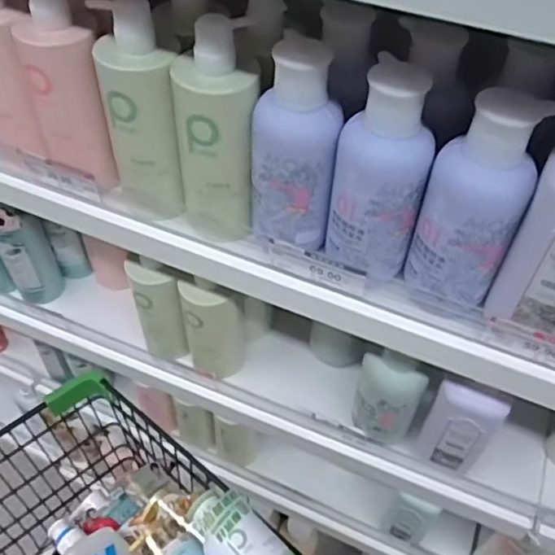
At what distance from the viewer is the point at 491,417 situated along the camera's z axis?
62.8 centimetres

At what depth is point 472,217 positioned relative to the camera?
45.6 cm

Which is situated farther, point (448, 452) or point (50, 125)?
point (448, 452)

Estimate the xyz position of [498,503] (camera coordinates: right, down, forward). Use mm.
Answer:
(274, 280, 725)

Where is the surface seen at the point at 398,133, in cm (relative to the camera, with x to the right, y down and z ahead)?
(9.5, -11.2, 45.7)

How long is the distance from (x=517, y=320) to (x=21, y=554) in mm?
855

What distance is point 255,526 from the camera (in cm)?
65.0

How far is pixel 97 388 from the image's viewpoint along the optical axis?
2.759ft

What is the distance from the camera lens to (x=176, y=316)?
0.789 m

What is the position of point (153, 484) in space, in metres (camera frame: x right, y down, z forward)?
(-0.181, 0.302, 0.852)

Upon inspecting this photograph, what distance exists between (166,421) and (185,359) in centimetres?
27.6

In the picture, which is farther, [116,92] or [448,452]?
[448,452]

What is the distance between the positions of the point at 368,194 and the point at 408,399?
299mm

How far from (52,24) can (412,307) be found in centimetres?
42.8

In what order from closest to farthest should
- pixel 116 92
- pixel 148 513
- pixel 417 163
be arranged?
pixel 417 163 → pixel 116 92 → pixel 148 513

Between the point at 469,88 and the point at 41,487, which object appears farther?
the point at 41,487

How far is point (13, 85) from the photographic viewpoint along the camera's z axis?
58.9 centimetres

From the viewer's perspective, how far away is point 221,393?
0.826 meters

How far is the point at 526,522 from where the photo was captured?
0.713 metres

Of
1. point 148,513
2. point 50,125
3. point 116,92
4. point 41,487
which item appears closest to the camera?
point 116,92

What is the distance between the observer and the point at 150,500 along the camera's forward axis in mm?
804

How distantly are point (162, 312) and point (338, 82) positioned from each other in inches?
15.53

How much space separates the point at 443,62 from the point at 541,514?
54.7cm
